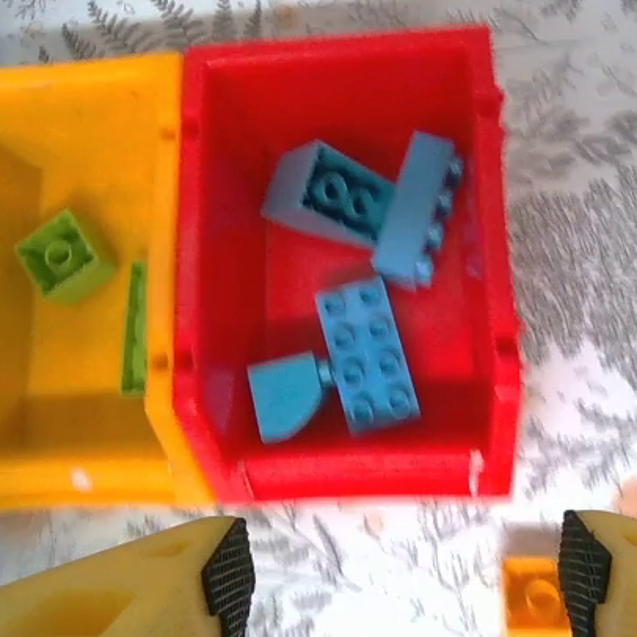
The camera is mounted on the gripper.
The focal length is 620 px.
Gripper's leading side when heading for the wedge, camera view: right or left?
Answer: Left.
To slide the wedge toward the orange brick near column 535, row 604, which way should I push it, left or right, from the camera's view?
Answer: Right.
If you cut the photo in half but wanted to keep the orange brick near column 535, row 604, which half would you throw away, left or right?
Answer: Left.
If a hook dragged the small lime green brick near column 65, row 254 horizontally until it reached the nearer side edge of the picture, would it move right or left?
Answer: Left.
